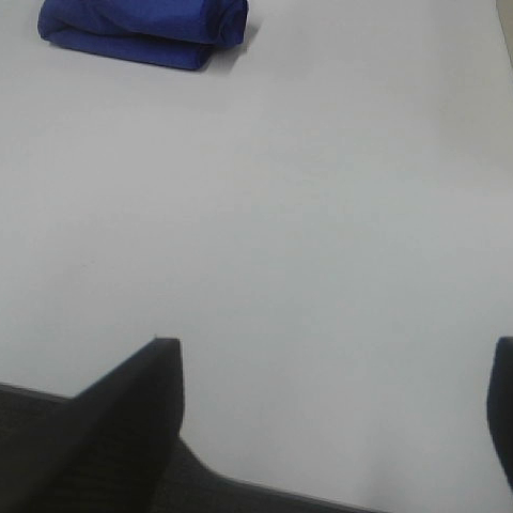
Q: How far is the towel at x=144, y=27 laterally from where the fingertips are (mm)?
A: Left by 148 millimetres.
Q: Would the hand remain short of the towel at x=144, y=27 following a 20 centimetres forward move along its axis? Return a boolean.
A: True
